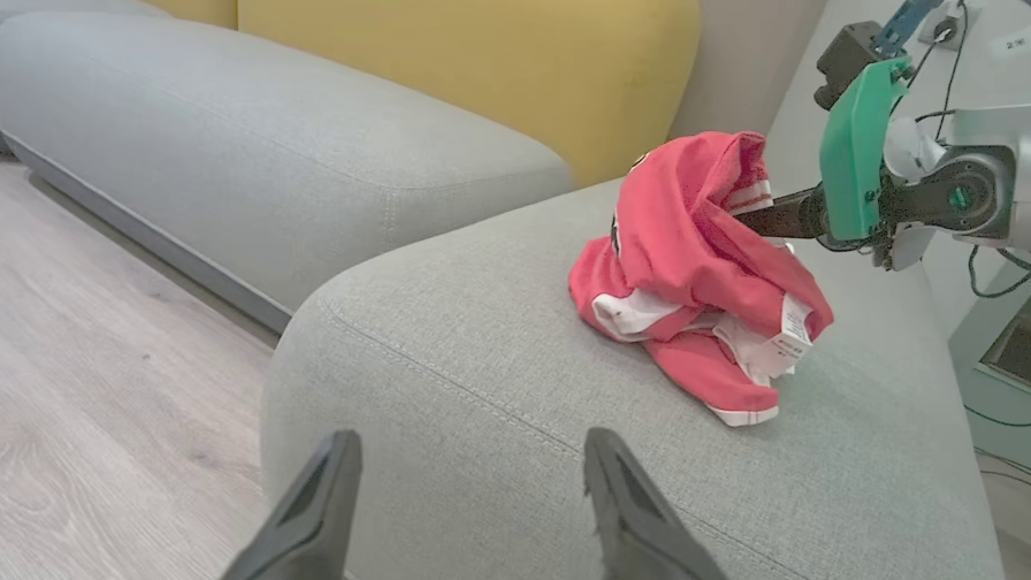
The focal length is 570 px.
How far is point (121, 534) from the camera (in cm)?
59.5
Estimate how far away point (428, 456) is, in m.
0.39
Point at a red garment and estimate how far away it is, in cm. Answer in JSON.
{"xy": [682, 284], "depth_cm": 36.4}
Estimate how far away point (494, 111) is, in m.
1.16
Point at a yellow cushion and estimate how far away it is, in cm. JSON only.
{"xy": [560, 58], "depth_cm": 105.8}
